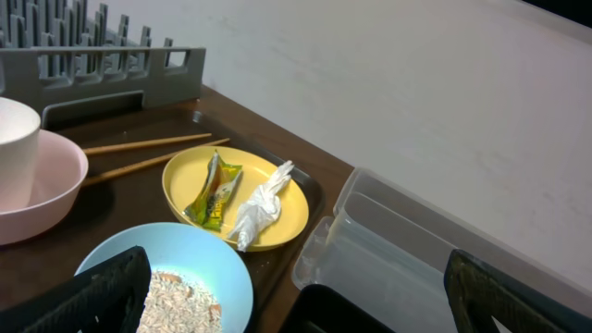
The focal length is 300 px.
Which vertical line of a 3x3 composition grid lies farther from the white cup located at (x=14, y=149): right or left?

right

To extend this photo's scene beyond the gripper, continuing away from the white cup located at (x=14, y=149), should I add canvas on the right or left edge?

right

